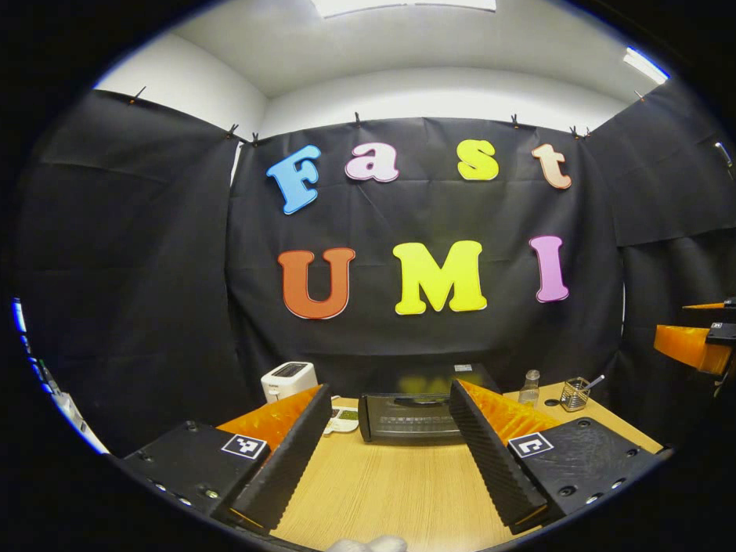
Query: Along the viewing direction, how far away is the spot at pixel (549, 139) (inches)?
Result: The camera is 32in from the spot at pixel (549, 139).
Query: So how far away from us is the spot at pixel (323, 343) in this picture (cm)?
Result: Maybe 88cm.
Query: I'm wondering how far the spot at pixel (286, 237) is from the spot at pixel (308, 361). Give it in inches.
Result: About 22in, straight-line.
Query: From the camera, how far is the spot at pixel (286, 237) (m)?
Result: That's 0.95m.
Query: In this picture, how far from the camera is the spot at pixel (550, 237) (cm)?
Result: It's about 79cm away.
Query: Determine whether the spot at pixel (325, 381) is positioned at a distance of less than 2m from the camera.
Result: Yep.
